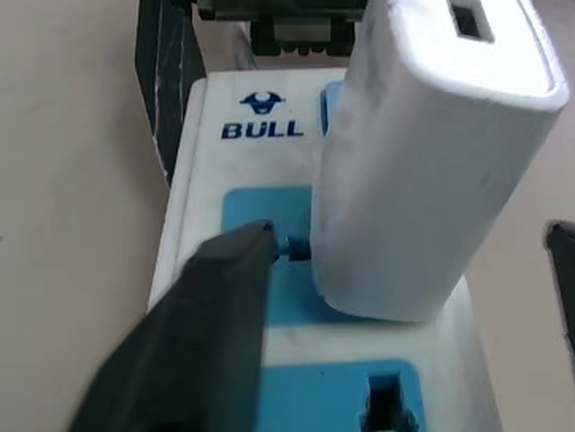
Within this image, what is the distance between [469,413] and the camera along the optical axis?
0.096 meters

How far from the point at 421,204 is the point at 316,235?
1.04 inches

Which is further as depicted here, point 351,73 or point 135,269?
point 135,269

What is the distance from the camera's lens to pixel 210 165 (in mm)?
136

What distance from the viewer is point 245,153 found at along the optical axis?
13.7 cm

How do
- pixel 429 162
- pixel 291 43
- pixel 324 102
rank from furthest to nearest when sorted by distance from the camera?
pixel 291 43
pixel 324 102
pixel 429 162

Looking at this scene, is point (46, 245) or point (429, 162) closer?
point (429, 162)

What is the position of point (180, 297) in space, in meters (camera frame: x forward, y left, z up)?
(0.087, 0.014, -0.011)

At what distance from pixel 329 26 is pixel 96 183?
0.276 feet

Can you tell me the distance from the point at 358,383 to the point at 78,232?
0.346 ft

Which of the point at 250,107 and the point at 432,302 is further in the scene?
the point at 250,107

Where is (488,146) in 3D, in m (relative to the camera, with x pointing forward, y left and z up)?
(0.077, -0.025, 0.009)

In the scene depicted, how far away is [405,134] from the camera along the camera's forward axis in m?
0.078

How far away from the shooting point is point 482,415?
3.78 inches

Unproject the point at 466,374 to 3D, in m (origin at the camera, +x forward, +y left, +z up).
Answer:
(0.100, -0.029, -0.026)

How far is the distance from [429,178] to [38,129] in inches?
6.21

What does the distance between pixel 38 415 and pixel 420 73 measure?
11.4cm

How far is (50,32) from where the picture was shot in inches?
9.60

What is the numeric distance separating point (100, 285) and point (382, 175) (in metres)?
0.103

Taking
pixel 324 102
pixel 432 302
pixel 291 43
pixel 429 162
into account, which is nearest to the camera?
pixel 429 162

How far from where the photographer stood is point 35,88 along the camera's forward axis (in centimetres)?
22.0

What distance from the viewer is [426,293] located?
0.099m

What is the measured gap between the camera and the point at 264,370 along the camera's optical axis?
10.0 centimetres
